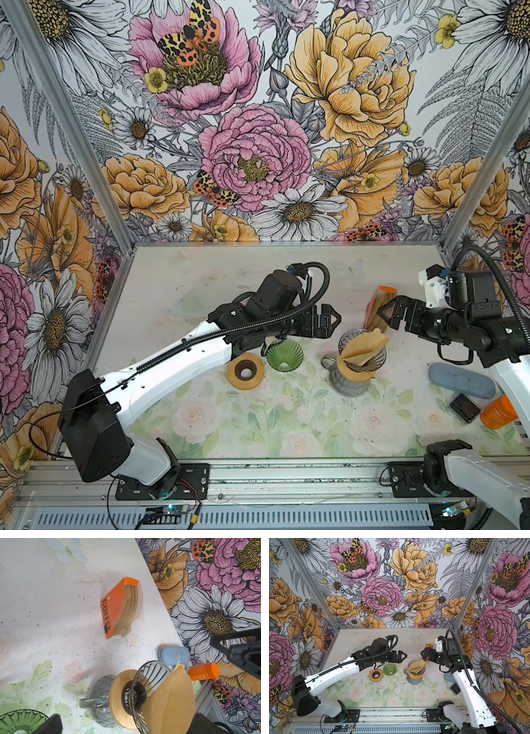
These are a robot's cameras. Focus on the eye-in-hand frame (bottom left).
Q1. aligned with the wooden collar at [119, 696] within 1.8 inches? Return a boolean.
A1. false

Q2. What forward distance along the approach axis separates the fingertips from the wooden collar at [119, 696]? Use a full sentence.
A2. In the gripper's forward direction, the gap from the tips to the wooden collar at [119, 696] measures 11.6 centimetres.

